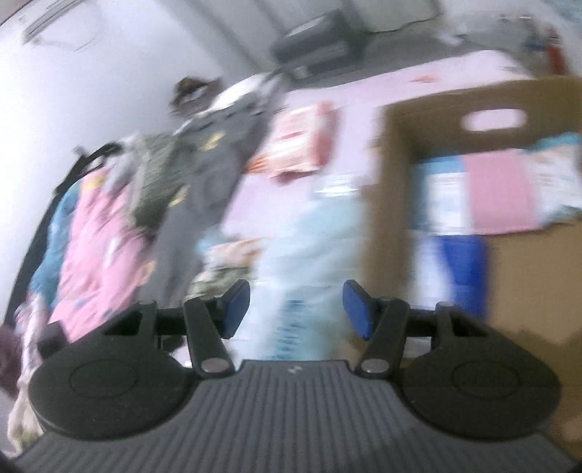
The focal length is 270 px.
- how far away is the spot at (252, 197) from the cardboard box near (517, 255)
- About 0.475 meters apart.
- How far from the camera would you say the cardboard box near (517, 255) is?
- The camera is 0.222 meters from the cardboard box near (517, 255).
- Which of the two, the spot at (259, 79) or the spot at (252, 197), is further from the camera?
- The spot at (259, 79) sits farther back.
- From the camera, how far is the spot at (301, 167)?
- Depth: 0.474 meters.
